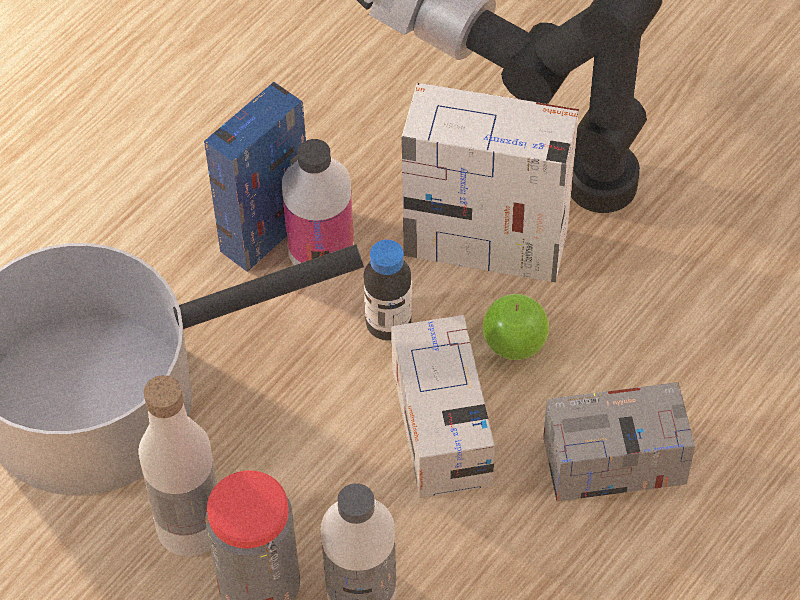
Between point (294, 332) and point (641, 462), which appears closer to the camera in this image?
point (641, 462)

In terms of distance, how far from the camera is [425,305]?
1.964 m

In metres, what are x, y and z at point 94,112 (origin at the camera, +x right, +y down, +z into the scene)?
(-0.311, -0.191, 2.099)

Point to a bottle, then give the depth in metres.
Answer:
[316, 203], 1.893 metres

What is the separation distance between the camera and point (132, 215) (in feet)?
6.649

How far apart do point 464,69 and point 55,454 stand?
620 mm

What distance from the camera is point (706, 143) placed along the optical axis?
6.785 feet

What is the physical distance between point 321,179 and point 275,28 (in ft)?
1.086

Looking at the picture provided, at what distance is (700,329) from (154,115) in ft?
1.949

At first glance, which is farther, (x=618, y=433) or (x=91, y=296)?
(x=91, y=296)

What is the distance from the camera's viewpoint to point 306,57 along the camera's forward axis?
84.13 inches

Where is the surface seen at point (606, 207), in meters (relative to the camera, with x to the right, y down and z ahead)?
(0.201, -0.090, 2.009)

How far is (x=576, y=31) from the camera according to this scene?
1.845 meters

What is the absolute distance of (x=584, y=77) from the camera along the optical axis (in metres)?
2.117

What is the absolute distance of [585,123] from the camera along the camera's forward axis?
1.941 metres

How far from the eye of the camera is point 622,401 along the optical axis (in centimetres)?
182.0

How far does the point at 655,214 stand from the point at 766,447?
0.902 feet

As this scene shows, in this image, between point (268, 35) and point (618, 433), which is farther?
point (268, 35)
